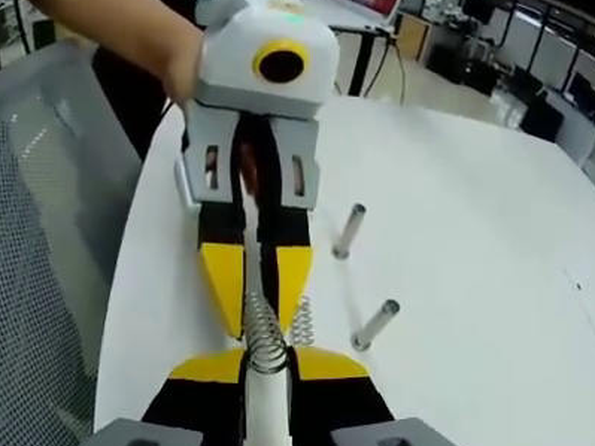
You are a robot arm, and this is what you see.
[request] Camera-to-spring at (266, 343) range? Use m.
[reply] 0.128 m
[request] What's the grasp width for the spring at (266, 343)? Use m.
[reply] 0.016 m
